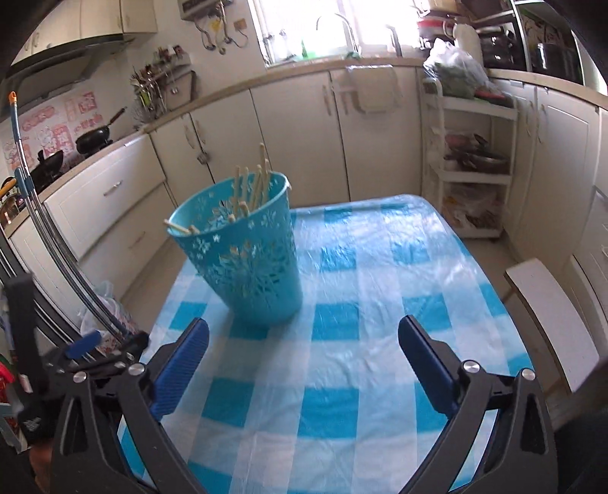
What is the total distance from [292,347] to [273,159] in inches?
40.26

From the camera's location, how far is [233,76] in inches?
48.24

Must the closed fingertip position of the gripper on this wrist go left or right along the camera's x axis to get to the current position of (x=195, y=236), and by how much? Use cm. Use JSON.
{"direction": "left", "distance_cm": 9.1}

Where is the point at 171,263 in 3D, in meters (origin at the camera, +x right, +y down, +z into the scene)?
(-0.780, 0.052, 1.228)

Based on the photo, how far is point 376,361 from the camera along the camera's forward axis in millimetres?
219

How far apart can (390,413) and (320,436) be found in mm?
68

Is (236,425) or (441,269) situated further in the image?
(441,269)

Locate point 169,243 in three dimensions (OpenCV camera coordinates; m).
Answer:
(-0.884, -0.077, 1.360)

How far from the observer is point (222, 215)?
0.285m

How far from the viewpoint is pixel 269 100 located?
0.885m

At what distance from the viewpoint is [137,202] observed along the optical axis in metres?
1.057

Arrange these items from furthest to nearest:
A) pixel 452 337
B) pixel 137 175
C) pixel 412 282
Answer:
pixel 137 175, pixel 412 282, pixel 452 337

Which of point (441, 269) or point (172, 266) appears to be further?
point (172, 266)

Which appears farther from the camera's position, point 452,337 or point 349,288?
point 349,288

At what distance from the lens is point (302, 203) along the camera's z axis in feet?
4.045

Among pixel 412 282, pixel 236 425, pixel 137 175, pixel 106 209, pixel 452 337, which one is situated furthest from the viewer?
pixel 137 175

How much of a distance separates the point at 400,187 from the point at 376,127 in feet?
1.061

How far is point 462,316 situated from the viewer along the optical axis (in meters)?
0.224

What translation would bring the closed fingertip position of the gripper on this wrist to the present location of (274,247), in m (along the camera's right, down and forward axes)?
(-0.028, -0.043, 0.089)

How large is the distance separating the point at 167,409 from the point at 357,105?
1.069 metres

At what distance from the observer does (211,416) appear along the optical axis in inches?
7.73

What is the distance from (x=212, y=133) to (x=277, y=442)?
4.140ft

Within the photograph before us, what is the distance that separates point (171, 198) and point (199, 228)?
1353mm

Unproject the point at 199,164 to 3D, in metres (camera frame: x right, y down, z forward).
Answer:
(-0.589, -0.509, 1.161)

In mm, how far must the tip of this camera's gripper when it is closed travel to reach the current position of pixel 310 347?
141

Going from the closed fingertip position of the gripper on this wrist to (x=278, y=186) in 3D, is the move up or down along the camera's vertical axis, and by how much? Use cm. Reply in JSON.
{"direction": "up", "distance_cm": 11.1}

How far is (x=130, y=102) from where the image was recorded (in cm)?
121.8
